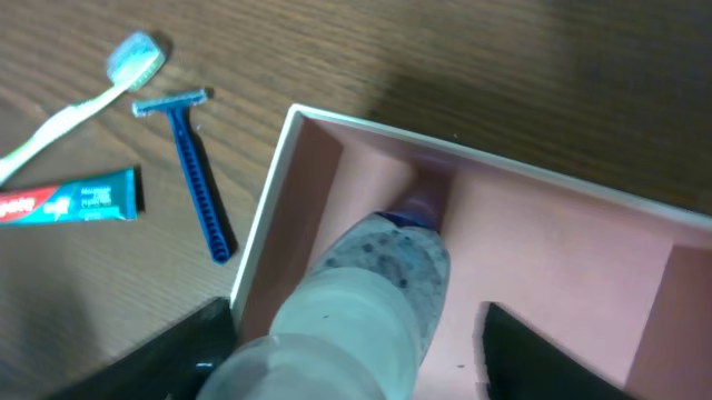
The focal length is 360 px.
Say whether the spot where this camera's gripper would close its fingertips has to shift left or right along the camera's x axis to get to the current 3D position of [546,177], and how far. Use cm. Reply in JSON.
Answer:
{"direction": "right", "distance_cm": 6.7}

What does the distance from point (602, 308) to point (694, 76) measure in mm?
134

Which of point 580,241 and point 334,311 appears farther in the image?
point 580,241

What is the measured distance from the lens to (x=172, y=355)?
0.07 m

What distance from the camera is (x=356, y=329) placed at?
8.4 centimetres

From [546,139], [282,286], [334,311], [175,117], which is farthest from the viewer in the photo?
[175,117]

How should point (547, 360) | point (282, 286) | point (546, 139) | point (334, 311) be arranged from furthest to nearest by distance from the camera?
point (546, 139) → point (282, 286) → point (334, 311) → point (547, 360)

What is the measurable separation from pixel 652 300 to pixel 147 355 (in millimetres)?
237

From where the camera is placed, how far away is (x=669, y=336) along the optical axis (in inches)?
6.86

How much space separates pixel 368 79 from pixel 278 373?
0.621 feet

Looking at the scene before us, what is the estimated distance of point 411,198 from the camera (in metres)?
0.21

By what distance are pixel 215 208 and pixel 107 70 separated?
0.424ft

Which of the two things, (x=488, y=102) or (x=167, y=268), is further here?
(x=167, y=268)

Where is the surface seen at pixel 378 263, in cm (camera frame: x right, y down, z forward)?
(0.8, 1.9, 10.6)

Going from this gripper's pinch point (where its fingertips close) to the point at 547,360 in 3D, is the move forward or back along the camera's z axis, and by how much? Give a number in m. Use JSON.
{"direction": "back", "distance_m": 0.032}

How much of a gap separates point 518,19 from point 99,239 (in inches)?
12.13

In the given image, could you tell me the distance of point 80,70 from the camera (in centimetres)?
25.6

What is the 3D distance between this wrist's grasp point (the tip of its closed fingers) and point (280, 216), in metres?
0.07

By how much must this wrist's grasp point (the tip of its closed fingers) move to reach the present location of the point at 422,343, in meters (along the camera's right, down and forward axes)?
(0.020, 0.007, 0.009)

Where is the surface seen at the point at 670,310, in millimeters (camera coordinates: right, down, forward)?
(159, 56, 179)

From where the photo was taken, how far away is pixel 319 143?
17.0 centimetres

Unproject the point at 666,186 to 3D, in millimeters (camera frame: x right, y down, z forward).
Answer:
(170, -7, 193)

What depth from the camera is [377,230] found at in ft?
0.38

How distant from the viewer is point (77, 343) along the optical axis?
254 mm

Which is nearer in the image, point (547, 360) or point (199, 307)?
point (547, 360)

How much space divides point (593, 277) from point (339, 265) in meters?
0.17

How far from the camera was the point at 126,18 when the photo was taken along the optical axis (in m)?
0.25
